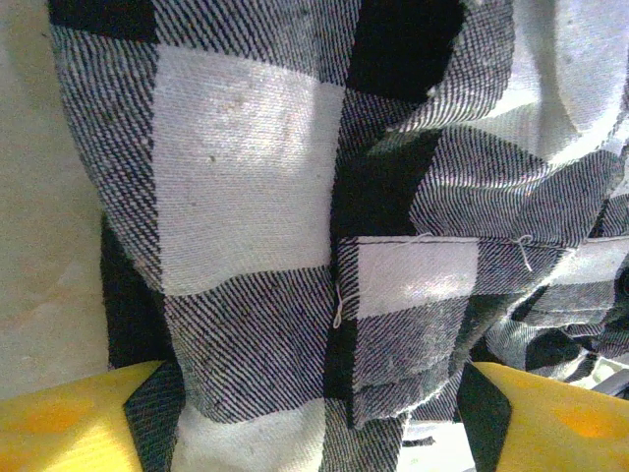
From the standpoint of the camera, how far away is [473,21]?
0.063m

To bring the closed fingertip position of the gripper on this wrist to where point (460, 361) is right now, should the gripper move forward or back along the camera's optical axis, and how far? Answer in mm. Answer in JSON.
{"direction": "forward", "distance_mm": 20}

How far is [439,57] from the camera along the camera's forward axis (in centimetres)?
6.5

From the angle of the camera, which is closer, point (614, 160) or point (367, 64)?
point (367, 64)

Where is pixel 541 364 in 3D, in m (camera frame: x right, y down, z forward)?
(0.114, 0.065, 0.192)

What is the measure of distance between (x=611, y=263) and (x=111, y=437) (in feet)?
0.591

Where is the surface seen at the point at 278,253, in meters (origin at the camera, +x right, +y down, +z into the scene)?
(-0.007, 0.003, 0.076)

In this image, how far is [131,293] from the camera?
0.083m

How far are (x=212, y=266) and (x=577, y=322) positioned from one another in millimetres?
163

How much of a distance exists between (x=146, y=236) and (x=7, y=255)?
3.3cm

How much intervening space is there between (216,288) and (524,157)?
0.235 feet

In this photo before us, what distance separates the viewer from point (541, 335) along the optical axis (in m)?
0.185

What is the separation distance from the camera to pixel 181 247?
0.210ft

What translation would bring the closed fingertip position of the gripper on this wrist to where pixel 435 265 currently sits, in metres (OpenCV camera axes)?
(0.029, -0.022, 0.002)

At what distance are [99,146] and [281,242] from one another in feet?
0.115

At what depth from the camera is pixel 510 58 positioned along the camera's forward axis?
0.068m

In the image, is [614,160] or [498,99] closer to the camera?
[498,99]

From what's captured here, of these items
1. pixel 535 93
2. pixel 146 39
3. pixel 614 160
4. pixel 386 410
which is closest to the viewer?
pixel 146 39

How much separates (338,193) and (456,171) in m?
0.028

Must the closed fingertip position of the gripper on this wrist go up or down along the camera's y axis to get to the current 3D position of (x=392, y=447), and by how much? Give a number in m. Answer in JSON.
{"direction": "down", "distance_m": 0.024}

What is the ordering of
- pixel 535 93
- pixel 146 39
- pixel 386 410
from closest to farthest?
pixel 146 39
pixel 535 93
pixel 386 410

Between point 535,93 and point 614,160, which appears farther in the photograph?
point 614,160

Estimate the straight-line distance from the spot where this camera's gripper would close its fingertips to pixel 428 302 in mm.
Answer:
31

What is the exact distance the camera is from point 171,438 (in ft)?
0.292

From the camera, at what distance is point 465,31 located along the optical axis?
0.063 metres

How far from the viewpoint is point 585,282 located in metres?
0.152

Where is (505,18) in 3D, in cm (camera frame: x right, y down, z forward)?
(3.2, -3.7, 6.5)
